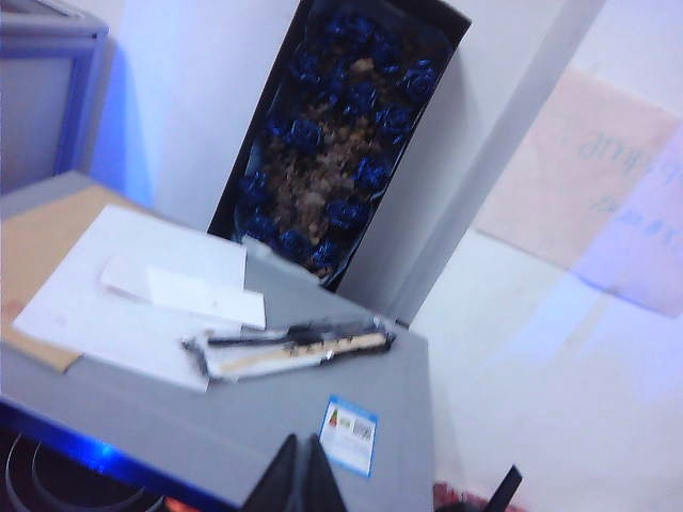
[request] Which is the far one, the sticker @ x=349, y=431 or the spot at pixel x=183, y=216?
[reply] spot at pixel x=183, y=216
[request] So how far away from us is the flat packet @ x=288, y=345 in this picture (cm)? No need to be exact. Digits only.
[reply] 43
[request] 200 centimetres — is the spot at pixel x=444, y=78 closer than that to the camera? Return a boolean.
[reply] true
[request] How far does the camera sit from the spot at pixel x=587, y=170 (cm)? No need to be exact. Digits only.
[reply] 57
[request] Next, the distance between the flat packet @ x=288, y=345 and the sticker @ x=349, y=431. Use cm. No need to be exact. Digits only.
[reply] 9
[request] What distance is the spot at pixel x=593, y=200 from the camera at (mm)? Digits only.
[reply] 583
